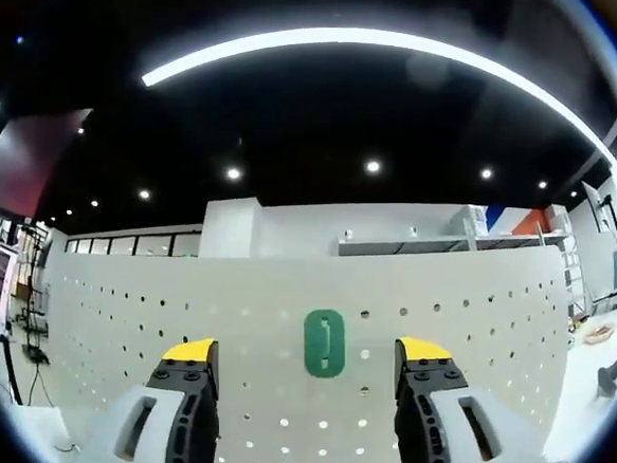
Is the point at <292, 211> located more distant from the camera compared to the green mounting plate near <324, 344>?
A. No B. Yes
B.
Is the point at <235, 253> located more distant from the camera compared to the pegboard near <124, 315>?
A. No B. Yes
B.
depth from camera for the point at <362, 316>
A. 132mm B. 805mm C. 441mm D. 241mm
A.
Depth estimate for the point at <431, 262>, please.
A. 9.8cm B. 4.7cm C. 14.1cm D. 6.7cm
C.
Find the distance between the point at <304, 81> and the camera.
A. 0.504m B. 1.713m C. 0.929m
B.
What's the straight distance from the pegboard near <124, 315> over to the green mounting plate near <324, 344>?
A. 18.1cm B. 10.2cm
A.
